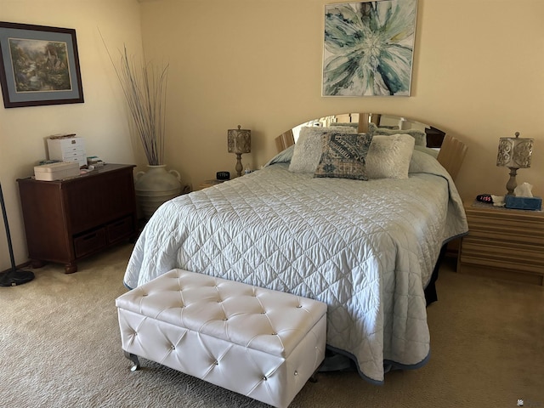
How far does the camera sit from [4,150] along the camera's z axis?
11.0 feet

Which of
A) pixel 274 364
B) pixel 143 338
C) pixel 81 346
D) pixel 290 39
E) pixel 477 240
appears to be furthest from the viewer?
pixel 290 39

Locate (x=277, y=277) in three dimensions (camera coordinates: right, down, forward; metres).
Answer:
(0.03, 0.36, 2.18)

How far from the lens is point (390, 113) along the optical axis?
3.83m

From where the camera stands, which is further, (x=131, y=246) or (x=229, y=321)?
(x=131, y=246)

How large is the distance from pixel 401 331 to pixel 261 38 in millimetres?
3119

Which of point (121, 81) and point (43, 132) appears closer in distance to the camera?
point (43, 132)

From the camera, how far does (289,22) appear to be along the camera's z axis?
159 inches

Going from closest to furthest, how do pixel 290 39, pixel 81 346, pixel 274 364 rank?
pixel 274 364
pixel 81 346
pixel 290 39

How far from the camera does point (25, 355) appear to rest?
239cm

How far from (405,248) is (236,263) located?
2.76ft

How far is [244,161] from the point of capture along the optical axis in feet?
14.8

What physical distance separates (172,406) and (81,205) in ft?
6.80

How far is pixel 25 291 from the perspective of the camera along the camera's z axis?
10.3ft

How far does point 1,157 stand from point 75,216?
2.24ft

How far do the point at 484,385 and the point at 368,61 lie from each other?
2.70 m

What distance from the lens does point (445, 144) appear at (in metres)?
3.63

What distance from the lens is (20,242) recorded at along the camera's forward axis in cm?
354

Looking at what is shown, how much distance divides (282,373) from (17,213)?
2.78 m

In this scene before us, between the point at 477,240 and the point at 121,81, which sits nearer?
the point at 477,240

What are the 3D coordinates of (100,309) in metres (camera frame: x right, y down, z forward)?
(-1.12, 0.69, 2.89)

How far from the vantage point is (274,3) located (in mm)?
4043

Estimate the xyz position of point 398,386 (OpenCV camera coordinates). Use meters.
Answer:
(0.60, 0.87, 2.11)
